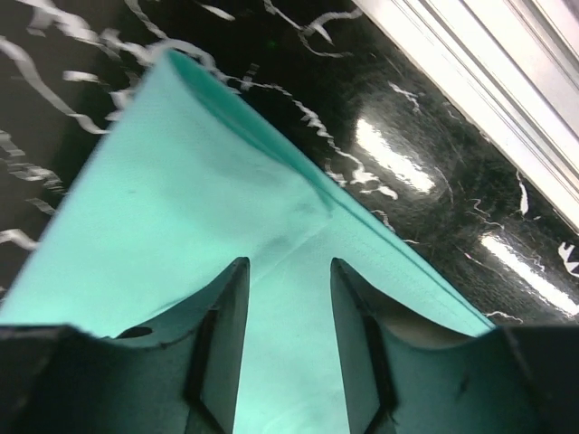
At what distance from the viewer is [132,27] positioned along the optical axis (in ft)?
0.477

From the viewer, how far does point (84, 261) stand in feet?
0.689

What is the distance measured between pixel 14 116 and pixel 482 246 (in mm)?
247

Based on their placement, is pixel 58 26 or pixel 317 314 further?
pixel 317 314

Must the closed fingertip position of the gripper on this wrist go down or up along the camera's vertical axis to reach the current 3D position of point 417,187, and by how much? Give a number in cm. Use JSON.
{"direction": "up", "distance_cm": 3.6}

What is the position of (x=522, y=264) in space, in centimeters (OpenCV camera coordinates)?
(13.0, 2.5, 19.9)

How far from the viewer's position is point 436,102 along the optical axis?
156 millimetres

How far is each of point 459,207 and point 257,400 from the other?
0.210 meters

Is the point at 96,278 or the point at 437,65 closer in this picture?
the point at 437,65

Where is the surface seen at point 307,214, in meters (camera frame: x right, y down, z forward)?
(0.007, -0.003, 0.188)

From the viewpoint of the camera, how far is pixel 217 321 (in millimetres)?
89

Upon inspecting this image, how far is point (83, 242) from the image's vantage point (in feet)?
0.665

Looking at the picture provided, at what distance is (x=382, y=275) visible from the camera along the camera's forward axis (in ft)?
0.680

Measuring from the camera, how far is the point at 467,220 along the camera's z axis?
18.6cm

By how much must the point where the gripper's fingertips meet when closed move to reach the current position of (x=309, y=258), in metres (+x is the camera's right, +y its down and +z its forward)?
(0.011, 0.002, 0.054)

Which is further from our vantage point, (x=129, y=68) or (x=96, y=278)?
(x=96, y=278)

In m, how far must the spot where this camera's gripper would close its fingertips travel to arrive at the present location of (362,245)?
0.063

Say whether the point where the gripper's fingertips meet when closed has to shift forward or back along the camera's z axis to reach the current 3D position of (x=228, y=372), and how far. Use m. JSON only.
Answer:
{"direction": "back", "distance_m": 0.045}

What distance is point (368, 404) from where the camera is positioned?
0.082 m

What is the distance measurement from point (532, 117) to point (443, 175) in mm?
44

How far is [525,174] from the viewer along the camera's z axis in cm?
17.2

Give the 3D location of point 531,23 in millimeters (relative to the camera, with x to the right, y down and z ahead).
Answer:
(95, -78, 139)

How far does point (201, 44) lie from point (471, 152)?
0.432ft

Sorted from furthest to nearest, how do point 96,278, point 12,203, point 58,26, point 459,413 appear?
point 96,278, point 12,203, point 58,26, point 459,413

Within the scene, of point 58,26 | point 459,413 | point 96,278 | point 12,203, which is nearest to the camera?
point 459,413

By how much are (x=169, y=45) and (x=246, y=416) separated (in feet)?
0.897

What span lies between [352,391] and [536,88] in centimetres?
14.7
